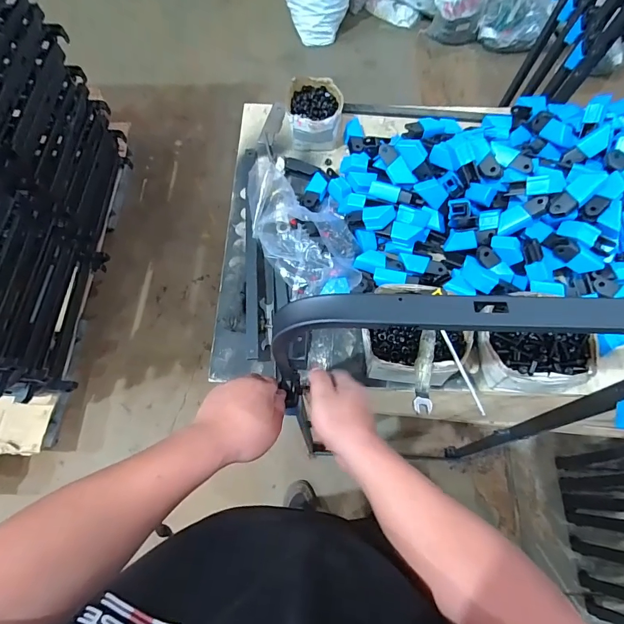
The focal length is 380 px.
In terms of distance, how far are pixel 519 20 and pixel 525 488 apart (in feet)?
8.072

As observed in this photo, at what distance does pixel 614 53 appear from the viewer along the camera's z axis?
1936mm

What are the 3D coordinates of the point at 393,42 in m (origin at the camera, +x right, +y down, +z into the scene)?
(0.456, -1.514, 2.122)

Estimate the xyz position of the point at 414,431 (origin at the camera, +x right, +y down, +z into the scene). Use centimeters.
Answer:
(35.9, 41.6, 132.2)

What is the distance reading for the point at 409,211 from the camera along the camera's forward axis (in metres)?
0.664

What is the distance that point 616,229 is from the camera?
62.4cm

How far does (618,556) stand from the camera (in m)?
1.070

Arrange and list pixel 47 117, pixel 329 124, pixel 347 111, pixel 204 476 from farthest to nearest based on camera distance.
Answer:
1. pixel 47 117
2. pixel 347 111
3. pixel 329 124
4. pixel 204 476

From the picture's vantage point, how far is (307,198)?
0.727m

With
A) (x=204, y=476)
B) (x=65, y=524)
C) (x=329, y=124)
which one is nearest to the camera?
(x=65, y=524)

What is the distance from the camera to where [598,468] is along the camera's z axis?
1.240 m

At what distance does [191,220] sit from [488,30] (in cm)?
197.3

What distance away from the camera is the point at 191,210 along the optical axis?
162.6 centimetres

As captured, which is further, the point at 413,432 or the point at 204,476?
the point at 413,432

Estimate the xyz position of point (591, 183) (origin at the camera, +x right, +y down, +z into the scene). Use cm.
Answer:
(44.7, -20.6, 60.5)

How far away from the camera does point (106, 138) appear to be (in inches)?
57.81

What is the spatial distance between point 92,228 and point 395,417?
1304 millimetres

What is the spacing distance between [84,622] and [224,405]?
212 millimetres

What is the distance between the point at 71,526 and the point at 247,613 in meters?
0.158

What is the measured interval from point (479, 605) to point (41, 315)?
134.3cm

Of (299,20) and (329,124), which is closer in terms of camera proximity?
(329,124)

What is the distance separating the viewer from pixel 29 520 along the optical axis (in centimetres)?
29.5

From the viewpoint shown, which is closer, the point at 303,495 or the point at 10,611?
the point at 10,611
